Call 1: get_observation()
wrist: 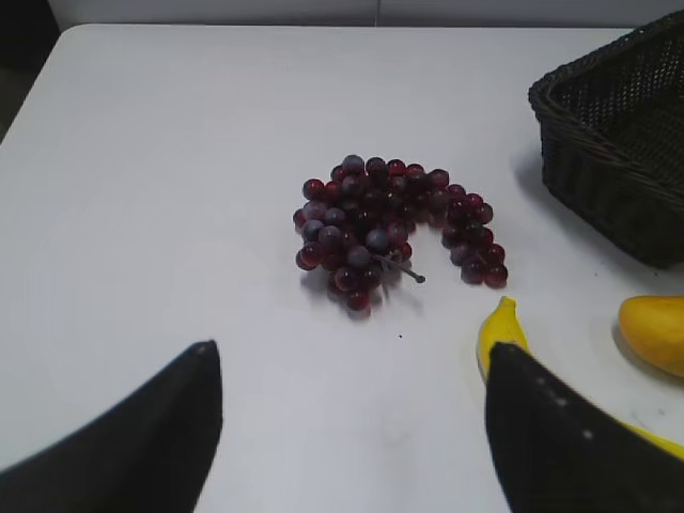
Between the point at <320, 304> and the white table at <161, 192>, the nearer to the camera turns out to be the point at <320, 304>.
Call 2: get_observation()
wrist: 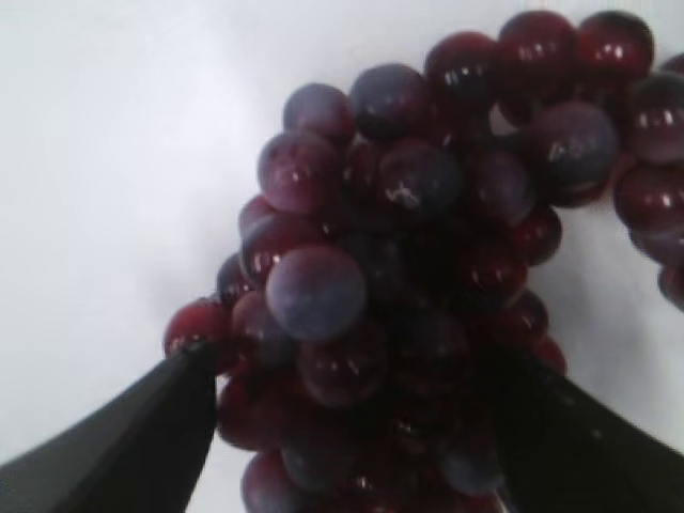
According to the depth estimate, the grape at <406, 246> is twelve centimetres from the camera.
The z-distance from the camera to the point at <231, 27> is fifteen centimetres.
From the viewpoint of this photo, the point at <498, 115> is fourteen centimetres away.
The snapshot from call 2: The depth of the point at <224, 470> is eighteen centimetres.
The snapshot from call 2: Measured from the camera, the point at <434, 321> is eleven centimetres away.
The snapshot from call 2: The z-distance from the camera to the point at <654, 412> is seventeen centimetres.
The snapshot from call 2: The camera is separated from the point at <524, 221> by twelve centimetres.
